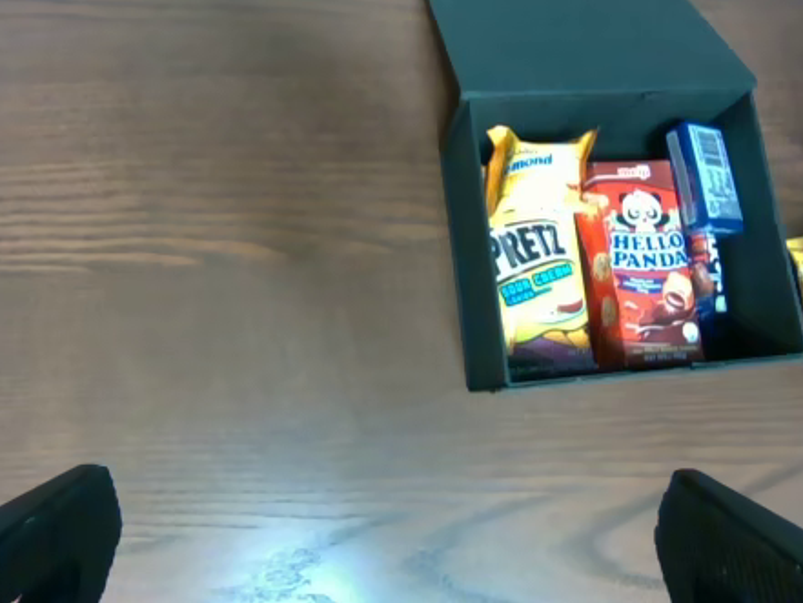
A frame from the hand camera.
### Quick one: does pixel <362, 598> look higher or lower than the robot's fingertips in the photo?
lower

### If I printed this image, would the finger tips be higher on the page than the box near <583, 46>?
no

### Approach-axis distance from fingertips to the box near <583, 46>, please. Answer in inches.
14.5 inches

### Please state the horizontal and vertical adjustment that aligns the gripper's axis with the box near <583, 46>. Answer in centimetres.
13.8 centimetres right and 4.4 centimetres up

